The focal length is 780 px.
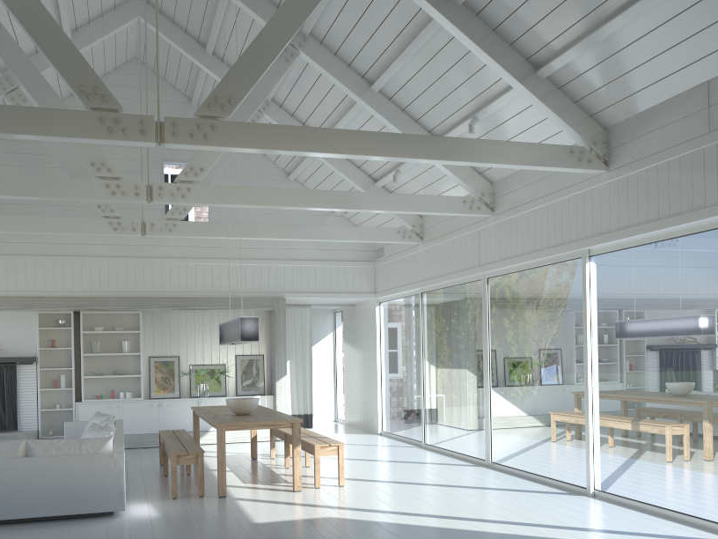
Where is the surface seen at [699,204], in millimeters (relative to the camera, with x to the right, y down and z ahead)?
(2659, -500, 6116)

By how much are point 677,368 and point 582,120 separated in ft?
7.95

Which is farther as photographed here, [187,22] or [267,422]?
[187,22]

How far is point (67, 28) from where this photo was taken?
10166mm

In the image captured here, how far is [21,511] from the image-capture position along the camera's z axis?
6636mm

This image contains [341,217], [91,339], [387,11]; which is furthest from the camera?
[341,217]

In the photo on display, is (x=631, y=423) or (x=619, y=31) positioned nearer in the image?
(x=619, y=31)

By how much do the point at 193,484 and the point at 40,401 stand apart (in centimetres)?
468

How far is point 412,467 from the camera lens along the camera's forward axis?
31.4ft

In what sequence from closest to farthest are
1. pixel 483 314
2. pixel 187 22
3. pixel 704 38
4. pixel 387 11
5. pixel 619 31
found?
pixel 704 38 → pixel 619 31 → pixel 387 11 → pixel 483 314 → pixel 187 22

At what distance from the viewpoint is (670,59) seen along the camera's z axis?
6150 mm

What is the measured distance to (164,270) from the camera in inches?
503

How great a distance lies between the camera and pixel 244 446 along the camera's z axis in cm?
1215

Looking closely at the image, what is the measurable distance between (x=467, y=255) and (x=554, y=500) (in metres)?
3.83

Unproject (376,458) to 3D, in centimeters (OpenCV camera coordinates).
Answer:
(24, 259, 1045)

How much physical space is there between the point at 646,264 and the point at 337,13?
4097 millimetres

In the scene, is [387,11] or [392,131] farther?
[392,131]

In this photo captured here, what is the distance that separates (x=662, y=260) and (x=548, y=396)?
7.23 feet

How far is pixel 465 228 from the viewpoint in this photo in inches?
402

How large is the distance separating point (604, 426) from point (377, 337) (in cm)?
677

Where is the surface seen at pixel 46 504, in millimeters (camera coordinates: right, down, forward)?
(-2760, 2064, 6700)

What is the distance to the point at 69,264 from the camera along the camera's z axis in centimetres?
1238

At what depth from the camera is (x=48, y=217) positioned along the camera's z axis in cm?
1019
